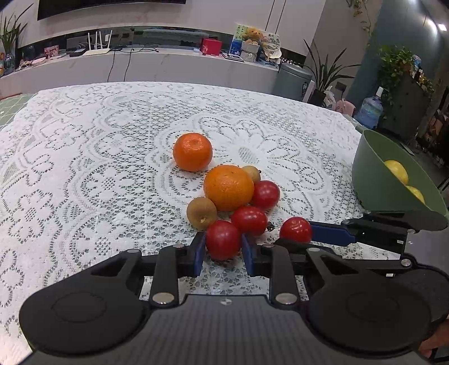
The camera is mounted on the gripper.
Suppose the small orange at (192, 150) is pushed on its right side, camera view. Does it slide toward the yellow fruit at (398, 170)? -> no
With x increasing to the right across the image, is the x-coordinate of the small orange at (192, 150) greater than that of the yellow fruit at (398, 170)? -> no
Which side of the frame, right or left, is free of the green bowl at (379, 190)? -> left
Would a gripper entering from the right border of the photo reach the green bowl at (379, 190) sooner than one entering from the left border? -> yes
